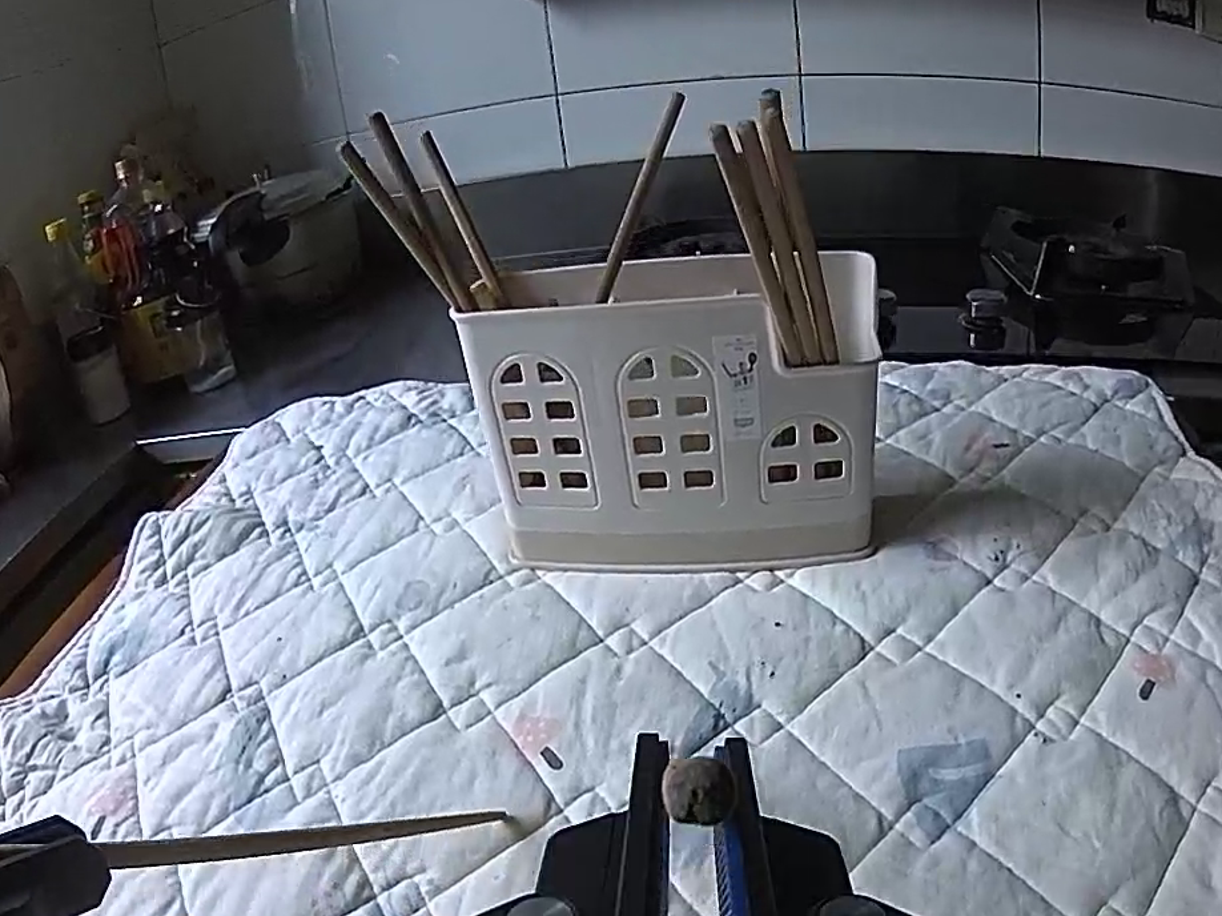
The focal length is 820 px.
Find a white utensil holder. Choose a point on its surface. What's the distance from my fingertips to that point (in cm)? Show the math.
Where the fingertips would meet: at (685, 784), depth ≈ 12.9 cm
White utensil holder: at (655, 436), depth ≈ 37.8 cm
Ahead = object depth - fingertip depth = 37.8 - 12.9 = 24.9 cm
Right of the fingertips ≈ -1.2 cm
Down from the fingertips ≈ -9.3 cm
Distance = √(ahead² + right² + down²) = √(24.9² + (-1.2)² + (-9.3)²) = 26.6 cm
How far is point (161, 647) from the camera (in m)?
0.408
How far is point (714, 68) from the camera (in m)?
0.951
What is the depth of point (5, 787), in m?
0.317
